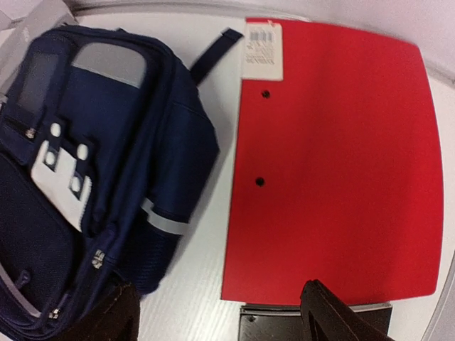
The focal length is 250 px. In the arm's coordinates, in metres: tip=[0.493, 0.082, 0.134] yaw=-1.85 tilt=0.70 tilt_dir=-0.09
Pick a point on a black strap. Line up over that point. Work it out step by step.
Black strap: at (212, 56)
Where the gripper would land: (245, 257)
Offset right in the picture: about -0.032 m
Offset up in the picture: about 0.214 m
Picture right, in the arm's axes = (cos(yaw), sin(yaw)) = (cos(-1.85), sin(-1.85)) = (-0.276, -0.961)
Picture up, in the arm's axes = (-sin(yaw), cos(yaw)) = (0.961, -0.276)
Move = offset right * picture right + offset up * picture up = -0.032 * (-0.276, -0.961) + 0.214 * (0.961, -0.276) = (0.214, -0.028) m
Target = tip + move = (0.493, 0.082) + (0.214, -0.028) = (0.707, 0.054) m
Length of the move = sqrt(0.214^2 + (-0.028)^2) = 0.216 m
Lined up to begin with (within 0.02 m)? 0.216 >= 0.02, so no
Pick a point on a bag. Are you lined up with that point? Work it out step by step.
Bag: at (109, 148)
Where the gripper would land: (245, 257)
Offset right in the picture: about -0.105 m
Offset up in the picture: about 0.088 m
Picture right, in the arm's axes = (cos(yaw), sin(yaw)) = (cos(-1.85), sin(-1.85)) = (-0.276, -0.961)
Picture up, in the arm's axes = (-sin(yaw), cos(yaw)) = (0.961, -0.276)
Move = offset right * picture right + offset up * picture up = -0.105 * (-0.276, -0.961) + 0.088 * (0.961, -0.276) = (0.114, 0.077) m
Target = tip + move = (0.493, 0.082) + (0.114, 0.077) = (0.607, 0.159) m
Length of the move = sqrt(0.114^2 + 0.077^2) = 0.138 m
Lined up (within 0.02 m)? 0.138 >= 0.02, so no
